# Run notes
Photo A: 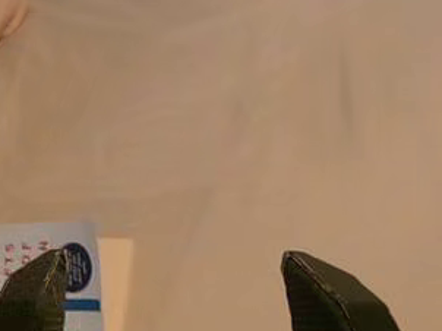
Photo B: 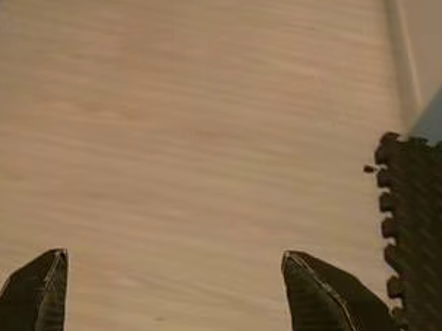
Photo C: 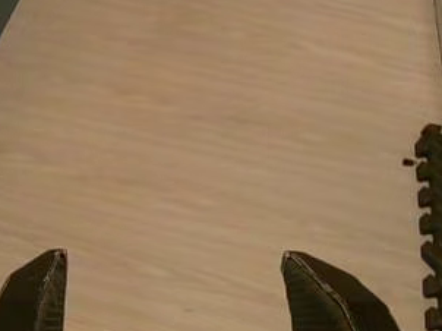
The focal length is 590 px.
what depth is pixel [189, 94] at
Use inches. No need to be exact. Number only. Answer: 43
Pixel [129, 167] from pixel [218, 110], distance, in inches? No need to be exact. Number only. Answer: 8
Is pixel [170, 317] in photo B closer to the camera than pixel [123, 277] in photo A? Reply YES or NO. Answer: NO.
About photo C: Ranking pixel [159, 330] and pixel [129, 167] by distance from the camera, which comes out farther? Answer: pixel [129, 167]
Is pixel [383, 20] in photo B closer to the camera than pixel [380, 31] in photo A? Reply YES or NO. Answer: NO.
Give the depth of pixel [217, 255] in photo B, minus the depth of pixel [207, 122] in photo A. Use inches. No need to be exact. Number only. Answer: 16
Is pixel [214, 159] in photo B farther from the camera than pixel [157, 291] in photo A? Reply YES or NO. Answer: YES.
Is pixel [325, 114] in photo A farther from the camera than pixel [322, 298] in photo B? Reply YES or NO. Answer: YES.
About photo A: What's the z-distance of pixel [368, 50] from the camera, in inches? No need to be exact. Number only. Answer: 23
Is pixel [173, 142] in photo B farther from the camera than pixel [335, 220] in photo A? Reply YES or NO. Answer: YES.
